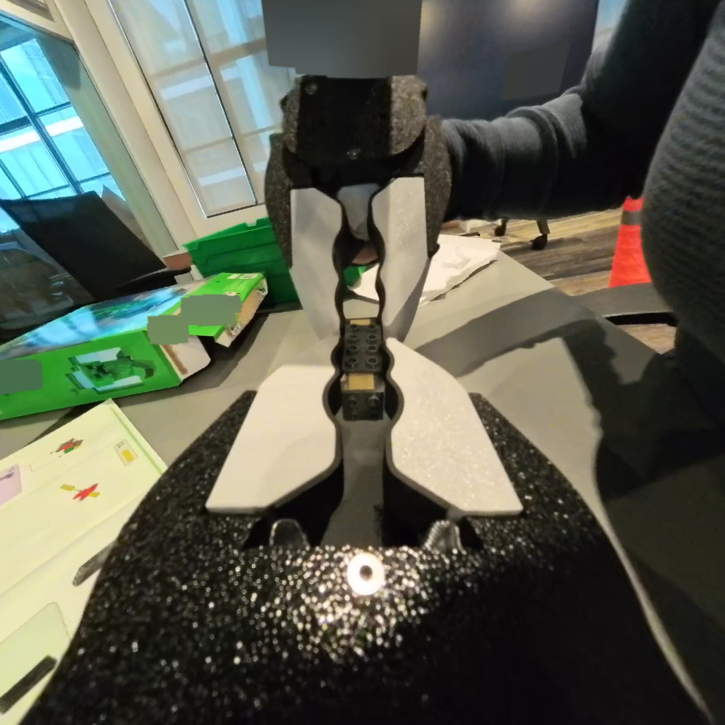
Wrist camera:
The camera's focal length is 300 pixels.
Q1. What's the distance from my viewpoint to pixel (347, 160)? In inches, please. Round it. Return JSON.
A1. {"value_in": 6}

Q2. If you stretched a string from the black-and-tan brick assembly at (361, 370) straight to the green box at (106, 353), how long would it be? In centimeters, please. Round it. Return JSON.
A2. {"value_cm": 36}

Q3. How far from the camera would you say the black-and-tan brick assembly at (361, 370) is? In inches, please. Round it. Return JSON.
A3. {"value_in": 5}

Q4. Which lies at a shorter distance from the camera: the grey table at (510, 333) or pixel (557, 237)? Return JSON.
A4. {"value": "grey table at (510, 333)"}

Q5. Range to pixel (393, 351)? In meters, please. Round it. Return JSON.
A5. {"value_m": 0.12}

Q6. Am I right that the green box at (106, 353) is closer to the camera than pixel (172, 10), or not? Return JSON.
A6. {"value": true}

